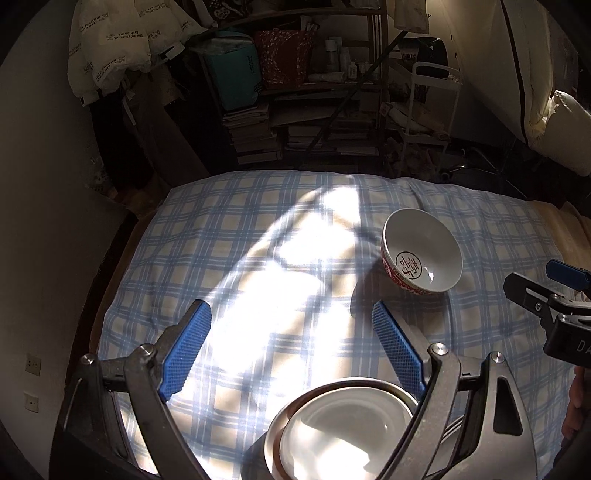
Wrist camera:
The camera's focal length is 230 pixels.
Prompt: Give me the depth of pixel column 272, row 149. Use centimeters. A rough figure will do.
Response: Approximately 94 centimeters.

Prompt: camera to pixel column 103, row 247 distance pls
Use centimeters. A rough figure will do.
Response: Approximately 84 centimeters.

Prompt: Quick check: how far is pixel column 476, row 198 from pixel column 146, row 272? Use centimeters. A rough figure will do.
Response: Approximately 61 centimeters.

